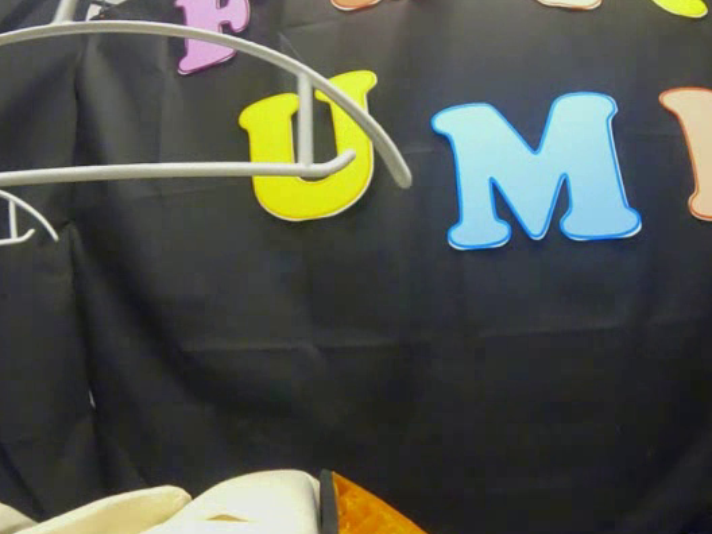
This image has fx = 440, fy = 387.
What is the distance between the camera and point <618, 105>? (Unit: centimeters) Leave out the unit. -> 62
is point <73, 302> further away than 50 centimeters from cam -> Yes.
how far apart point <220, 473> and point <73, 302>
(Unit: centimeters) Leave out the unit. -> 59
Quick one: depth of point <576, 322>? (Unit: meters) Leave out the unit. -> 0.65
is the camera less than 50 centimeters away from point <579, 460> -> No.
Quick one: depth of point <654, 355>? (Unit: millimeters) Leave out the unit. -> 617
